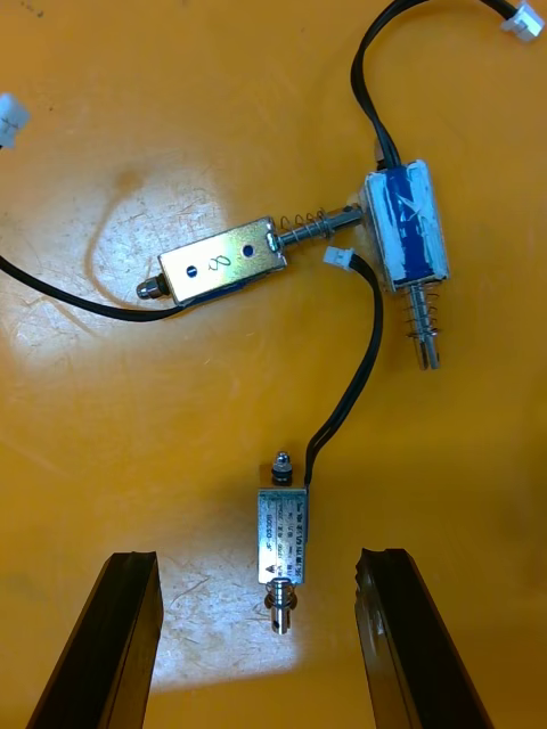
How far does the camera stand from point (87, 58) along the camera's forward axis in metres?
0.117

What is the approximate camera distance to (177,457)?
0.443ft

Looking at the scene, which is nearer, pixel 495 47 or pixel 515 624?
pixel 495 47

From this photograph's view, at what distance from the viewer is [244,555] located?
140 mm

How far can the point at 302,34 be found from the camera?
11.4cm

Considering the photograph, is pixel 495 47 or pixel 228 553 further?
pixel 228 553

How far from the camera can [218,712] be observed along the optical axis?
0.150 metres

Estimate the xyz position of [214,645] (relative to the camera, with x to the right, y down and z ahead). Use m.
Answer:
(-0.016, 0.096, 0.146)

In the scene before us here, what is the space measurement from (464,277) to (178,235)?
80mm

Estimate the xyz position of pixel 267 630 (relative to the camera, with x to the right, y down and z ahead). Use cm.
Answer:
(0.1, 9.0, 14.5)

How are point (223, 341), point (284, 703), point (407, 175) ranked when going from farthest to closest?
point (284, 703), point (223, 341), point (407, 175)

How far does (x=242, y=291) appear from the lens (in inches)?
4.97

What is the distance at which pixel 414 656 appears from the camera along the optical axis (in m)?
0.072

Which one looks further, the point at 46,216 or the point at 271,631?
the point at 271,631

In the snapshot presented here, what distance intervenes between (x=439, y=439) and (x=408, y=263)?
5.4 centimetres

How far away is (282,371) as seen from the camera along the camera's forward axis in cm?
13.0

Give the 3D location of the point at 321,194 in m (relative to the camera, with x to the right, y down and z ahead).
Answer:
(0.016, -0.043, 0.121)

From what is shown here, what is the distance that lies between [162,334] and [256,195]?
0.047m

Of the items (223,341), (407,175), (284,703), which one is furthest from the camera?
(284,703)

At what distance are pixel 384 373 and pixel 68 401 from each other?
0.093 metres

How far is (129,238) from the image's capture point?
12.4 centimetres

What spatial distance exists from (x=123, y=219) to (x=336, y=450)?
0.090 meters

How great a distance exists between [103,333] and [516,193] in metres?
0.121
